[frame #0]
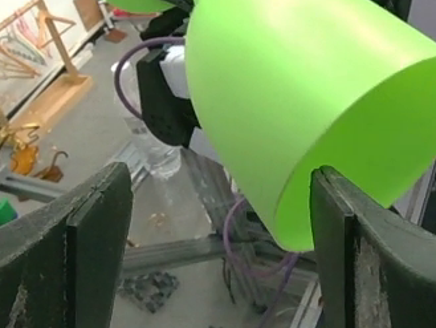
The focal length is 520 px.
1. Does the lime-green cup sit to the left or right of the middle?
right
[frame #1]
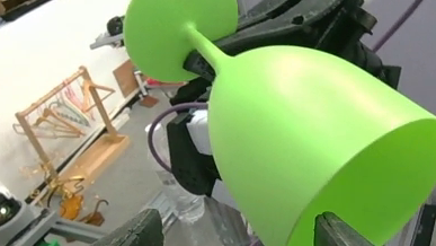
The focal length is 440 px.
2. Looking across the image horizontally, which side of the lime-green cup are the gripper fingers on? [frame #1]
left
